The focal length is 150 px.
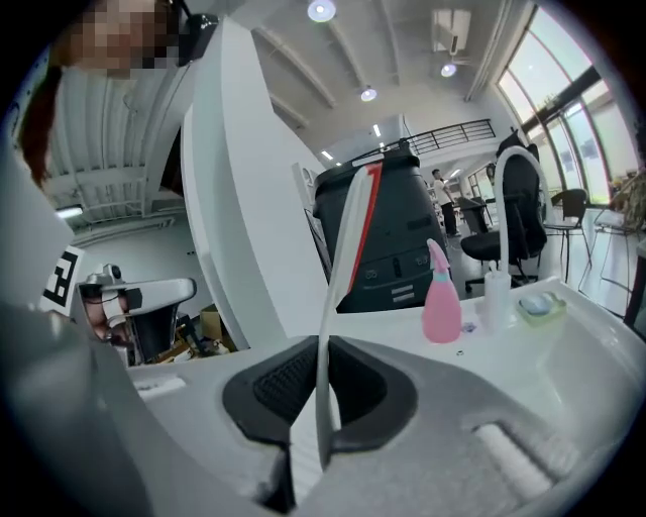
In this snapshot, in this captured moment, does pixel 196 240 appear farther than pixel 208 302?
No

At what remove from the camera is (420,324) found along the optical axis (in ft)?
1.05

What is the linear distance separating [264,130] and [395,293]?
79.2 centimetres

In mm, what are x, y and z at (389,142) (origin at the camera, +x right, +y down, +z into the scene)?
(2512, -4507, 4849)

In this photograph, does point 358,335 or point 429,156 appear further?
point 429,156

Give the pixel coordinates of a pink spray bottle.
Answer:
[441,299]

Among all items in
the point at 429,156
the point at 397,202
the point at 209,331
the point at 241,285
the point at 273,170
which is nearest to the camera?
the point at 241,285

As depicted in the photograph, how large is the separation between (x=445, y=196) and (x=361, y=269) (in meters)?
4.60

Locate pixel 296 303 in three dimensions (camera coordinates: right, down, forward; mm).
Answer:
(-71, 112, 367)

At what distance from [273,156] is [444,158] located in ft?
19.84

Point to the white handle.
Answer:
(340, 252)

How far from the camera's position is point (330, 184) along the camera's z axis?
0.60 m

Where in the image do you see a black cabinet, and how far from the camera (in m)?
(393, 241), 0.607 m

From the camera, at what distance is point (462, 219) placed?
3664 mm

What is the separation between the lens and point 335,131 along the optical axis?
463.4 centimetres

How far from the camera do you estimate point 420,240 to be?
0.59 m

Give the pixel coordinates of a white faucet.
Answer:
(501, 222)

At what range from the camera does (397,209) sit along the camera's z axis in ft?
1.91

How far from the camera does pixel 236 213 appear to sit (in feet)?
0.95

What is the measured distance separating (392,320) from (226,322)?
1.14 m

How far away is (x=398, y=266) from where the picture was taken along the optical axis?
2.029 feet
